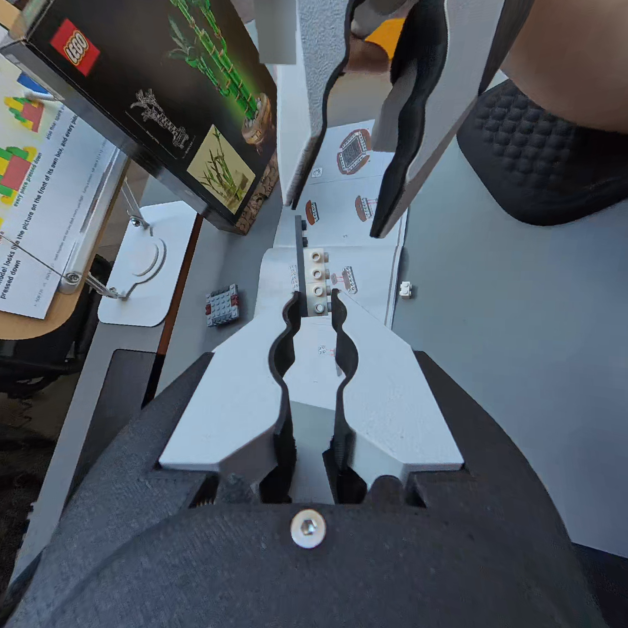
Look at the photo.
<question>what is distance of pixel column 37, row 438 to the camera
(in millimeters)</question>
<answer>1566 millimeters.</answer>
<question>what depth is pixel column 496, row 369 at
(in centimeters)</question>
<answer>26.8 centimeters.</answer>
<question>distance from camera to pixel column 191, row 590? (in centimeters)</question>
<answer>4.3 centimeters.</answer>
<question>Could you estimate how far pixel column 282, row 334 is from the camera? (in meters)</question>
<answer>0.103 meters.</answer>
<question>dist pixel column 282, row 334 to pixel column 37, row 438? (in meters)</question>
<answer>2.147 meters.</answer>
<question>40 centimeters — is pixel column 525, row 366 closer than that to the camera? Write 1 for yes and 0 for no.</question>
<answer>1</answer>
